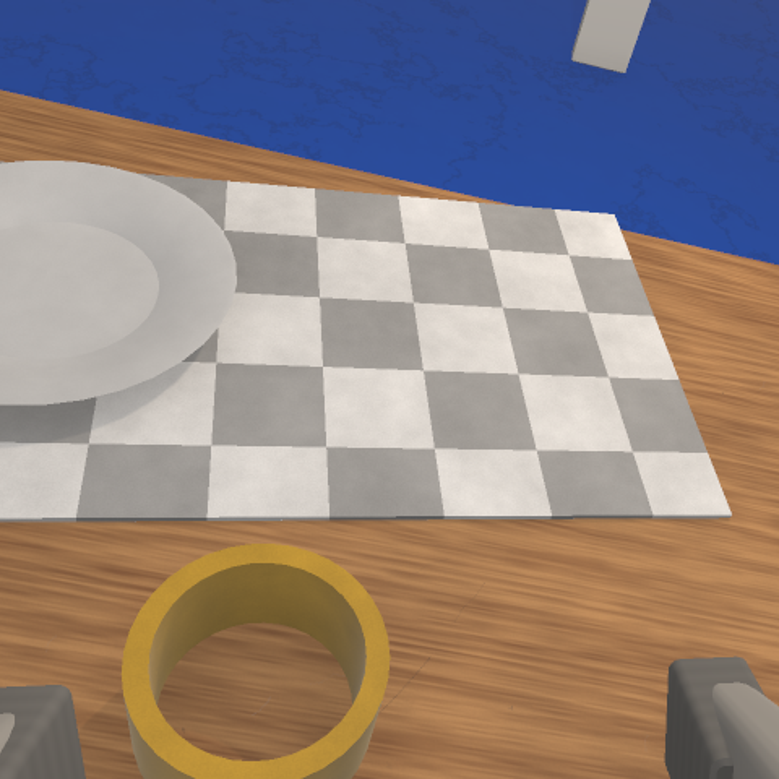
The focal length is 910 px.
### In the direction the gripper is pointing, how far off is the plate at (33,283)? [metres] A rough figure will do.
0.40 metres.

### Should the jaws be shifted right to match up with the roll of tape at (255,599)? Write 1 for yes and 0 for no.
0

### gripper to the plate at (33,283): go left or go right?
Left, I think.

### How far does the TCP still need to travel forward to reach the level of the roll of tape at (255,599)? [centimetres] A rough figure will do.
25 centimetres.

